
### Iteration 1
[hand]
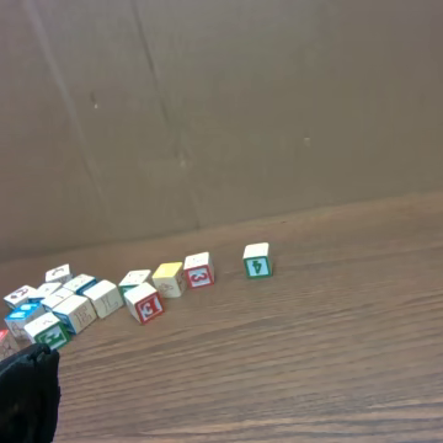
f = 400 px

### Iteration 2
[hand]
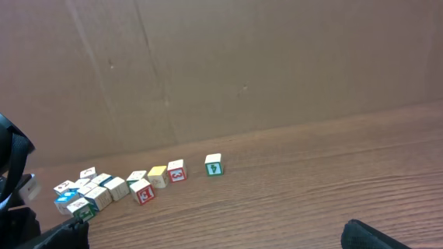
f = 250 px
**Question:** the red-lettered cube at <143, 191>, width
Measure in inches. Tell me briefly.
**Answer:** Probably around 1.4 in.

